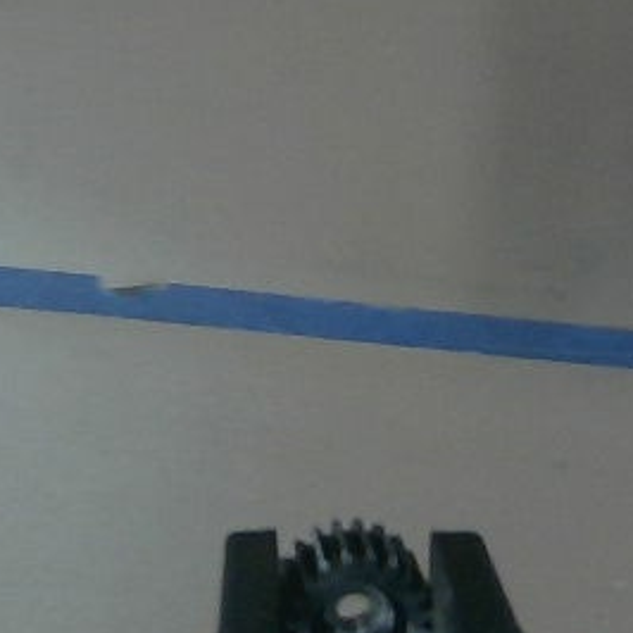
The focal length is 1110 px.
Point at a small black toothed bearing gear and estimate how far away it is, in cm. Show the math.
Position in the image: (358, 631)
Edges: (284, 609), (431, 609)
Apparent size = 431 - 284 = 147 px
Real size ≈ 1.8 cm
Depth = focal length * real size / apparent size = 1110 * 1.8 / 147 = 13.6 cm
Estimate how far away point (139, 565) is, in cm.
28.0
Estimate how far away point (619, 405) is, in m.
0.278
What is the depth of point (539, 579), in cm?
28.3
